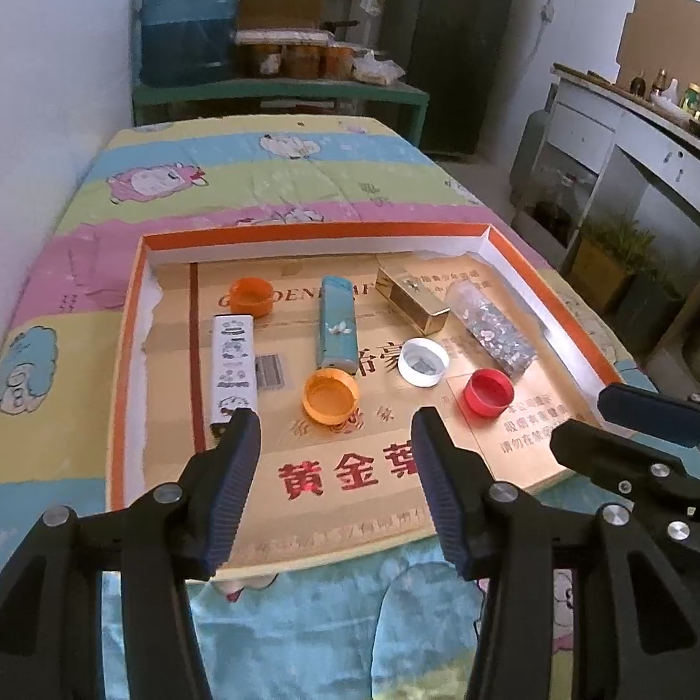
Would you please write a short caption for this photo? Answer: A black gripper reaches towards a shallow tray of small objects resting on a colourful bed.
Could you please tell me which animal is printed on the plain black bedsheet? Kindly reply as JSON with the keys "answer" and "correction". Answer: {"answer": null, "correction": "The bedsheet isn't plain black; it has colourful stripes with cartoon sheep-like characters on it."}
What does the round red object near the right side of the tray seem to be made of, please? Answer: It seems to be made of plastic.
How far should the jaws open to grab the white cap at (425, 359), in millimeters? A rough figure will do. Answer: About 30mm.
